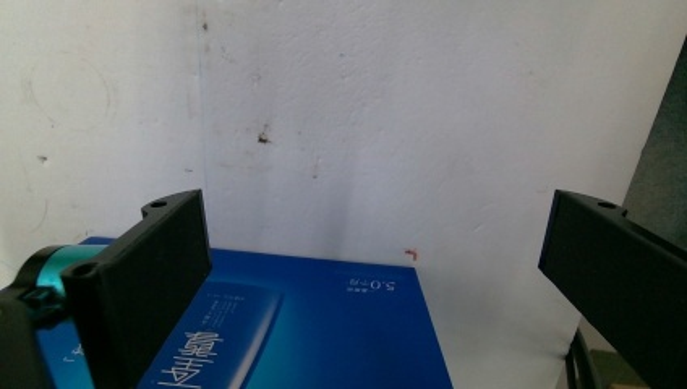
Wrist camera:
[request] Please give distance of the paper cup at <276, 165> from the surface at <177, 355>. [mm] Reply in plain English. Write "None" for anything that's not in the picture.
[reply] None
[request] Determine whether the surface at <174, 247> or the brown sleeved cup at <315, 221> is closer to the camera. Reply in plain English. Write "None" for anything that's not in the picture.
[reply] None
[request] How far is the surface at <652, 260> away from the surface at <579, 360> (mm)? Reply in plain English.
[reply] The distance of the surface at <652, 260> from the surface at <579, 360> is about 287 mm.
[request] Can you measure the box at <324, 323> to the surface at <190, 290> (mm)? Reply in plain English. Write "None" for anything that's not in the picture.
[reply] In the real scene, the box at <324, 323> and the surface at <190, 290> are separated by 121 mm, point to point.
